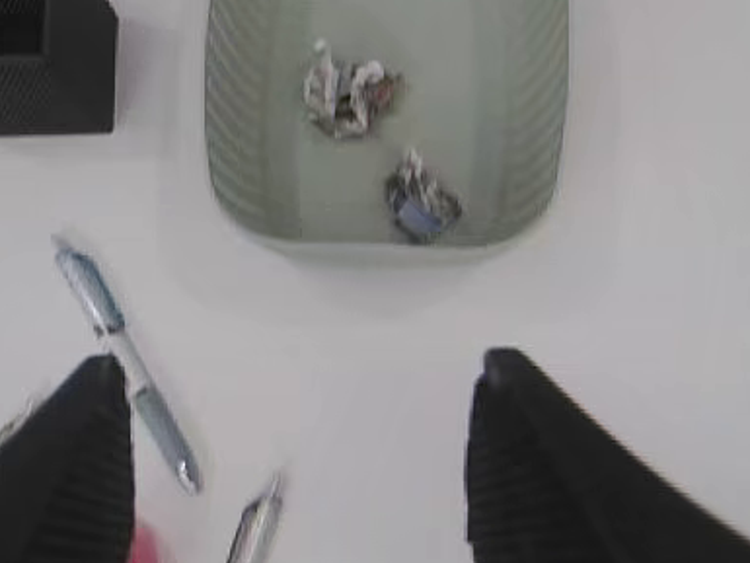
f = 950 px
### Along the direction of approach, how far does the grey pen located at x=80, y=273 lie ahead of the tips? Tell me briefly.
Around 32.4 cm forward.

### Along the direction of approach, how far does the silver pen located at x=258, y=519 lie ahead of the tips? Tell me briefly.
Around 23.9 cm forward.

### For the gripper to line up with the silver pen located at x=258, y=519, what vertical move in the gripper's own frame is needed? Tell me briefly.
Roughly 25.3 cm down.

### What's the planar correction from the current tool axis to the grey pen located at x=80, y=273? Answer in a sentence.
The gripper should go 10.2 cm left and 17.1 cm down.

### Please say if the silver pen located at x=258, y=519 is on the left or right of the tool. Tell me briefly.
Going by the photo, left.

